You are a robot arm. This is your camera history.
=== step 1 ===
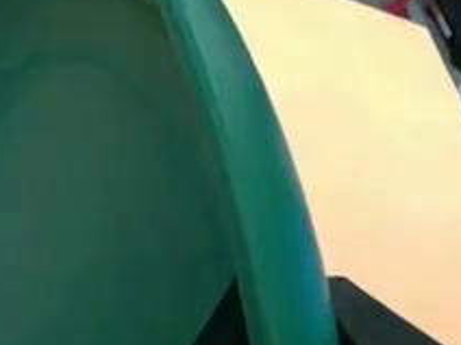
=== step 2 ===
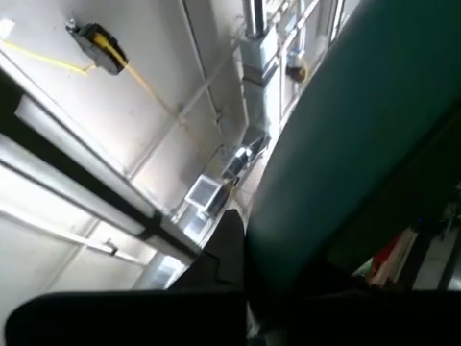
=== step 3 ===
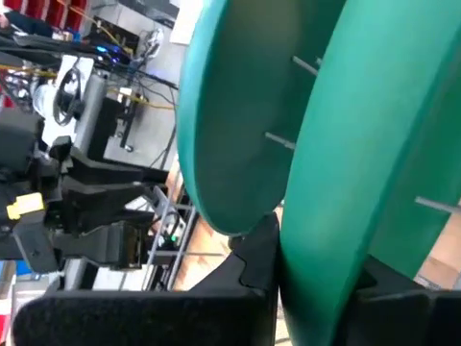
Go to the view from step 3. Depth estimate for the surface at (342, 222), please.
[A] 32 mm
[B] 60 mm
[B]
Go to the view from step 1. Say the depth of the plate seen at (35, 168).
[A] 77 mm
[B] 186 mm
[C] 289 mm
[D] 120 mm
[B]
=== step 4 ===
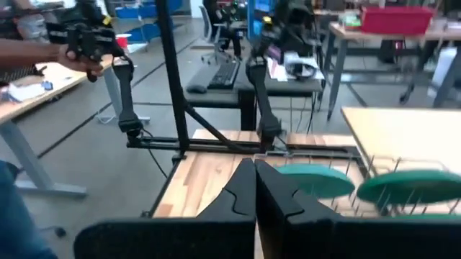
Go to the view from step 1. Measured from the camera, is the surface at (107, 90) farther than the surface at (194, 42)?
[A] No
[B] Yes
[B]
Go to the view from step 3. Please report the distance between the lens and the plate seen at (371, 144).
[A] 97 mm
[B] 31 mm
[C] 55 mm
[C]
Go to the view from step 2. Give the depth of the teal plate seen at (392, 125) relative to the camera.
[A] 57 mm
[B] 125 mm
[A]
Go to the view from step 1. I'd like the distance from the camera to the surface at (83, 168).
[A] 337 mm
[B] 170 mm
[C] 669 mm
[B]
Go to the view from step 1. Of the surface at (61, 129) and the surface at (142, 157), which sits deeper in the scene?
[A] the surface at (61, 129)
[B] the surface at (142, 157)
[A]
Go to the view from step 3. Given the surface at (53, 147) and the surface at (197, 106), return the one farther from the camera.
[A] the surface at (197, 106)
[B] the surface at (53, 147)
[B]
